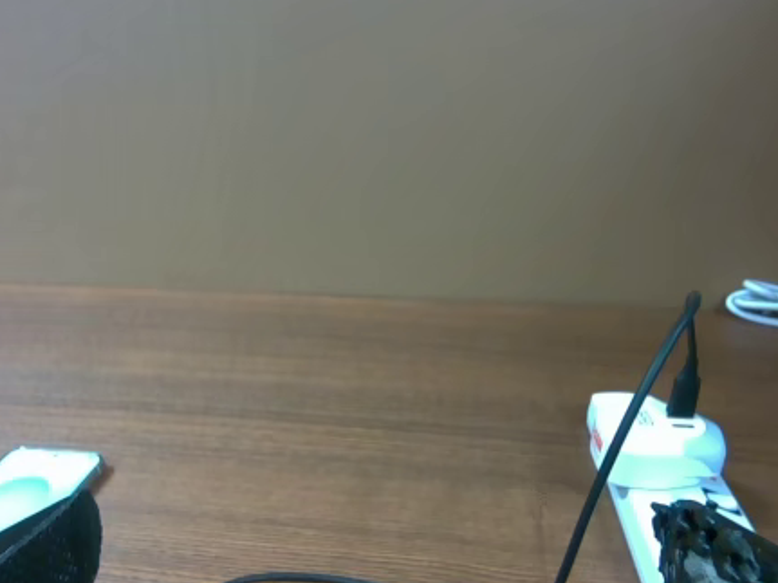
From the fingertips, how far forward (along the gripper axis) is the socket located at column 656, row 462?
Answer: 192 mm
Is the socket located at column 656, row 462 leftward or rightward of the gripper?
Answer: Right
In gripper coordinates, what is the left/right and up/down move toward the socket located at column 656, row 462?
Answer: 152 mm to the right and 142 mm down
